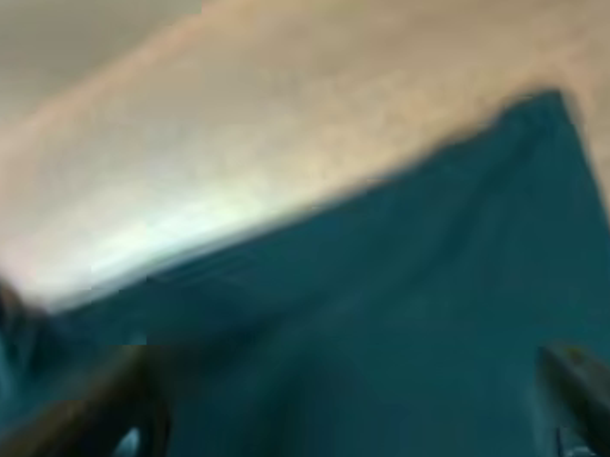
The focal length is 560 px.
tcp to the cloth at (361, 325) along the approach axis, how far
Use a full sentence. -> Depth-wise, along the approach, the cloth at (361, 325) lies in front of the fingers by 189 mm.
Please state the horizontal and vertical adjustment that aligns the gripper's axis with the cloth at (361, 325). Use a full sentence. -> The in-plane displacement from the gripper axis to the cloth at (361, 325) amounts to 2 mm to the left and 158 mm down.
